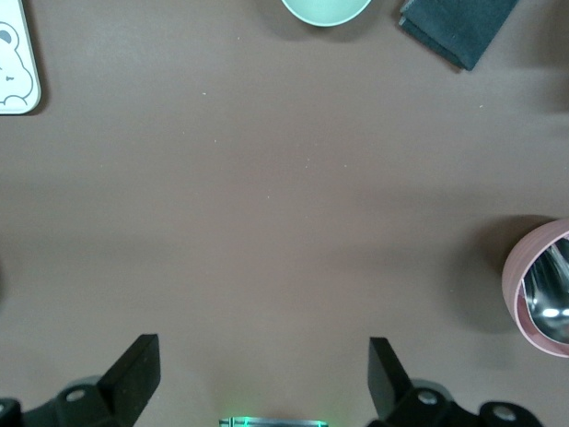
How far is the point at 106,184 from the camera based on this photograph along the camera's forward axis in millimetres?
516

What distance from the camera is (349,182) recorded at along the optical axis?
50.3 cm

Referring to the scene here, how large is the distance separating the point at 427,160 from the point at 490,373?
386 millimetres

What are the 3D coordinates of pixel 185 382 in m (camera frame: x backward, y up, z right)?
(-0.613, -0.291, -0.171)

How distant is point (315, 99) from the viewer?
0.472 m

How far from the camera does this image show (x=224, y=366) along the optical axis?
0.601 m

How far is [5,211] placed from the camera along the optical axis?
0.533 meters

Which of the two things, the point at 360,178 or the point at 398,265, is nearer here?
the point at 360,178

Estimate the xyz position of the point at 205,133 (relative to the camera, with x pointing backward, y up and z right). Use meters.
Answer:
(-0.490, 0.110, -0.107)

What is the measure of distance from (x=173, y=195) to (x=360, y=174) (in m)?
0.269

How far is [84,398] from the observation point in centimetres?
10.5

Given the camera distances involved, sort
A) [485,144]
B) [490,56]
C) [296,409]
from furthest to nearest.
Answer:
1. [296,409]
2. [485,144]
3. [490,56]

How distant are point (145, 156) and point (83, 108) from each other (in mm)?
101

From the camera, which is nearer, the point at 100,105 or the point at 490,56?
the point at 490,56

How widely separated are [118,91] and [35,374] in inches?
20.06

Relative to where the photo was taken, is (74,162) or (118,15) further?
(74,162)

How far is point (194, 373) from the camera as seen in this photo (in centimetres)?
60.8

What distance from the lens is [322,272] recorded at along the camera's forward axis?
0.545m

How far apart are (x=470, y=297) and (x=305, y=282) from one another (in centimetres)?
26.1

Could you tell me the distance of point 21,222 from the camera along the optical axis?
53.7cm

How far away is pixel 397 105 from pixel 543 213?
0.270 metres

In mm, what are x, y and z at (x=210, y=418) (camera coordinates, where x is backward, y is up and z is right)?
(-634, -367, -133)

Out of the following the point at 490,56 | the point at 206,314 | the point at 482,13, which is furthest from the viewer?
the point at 206,314
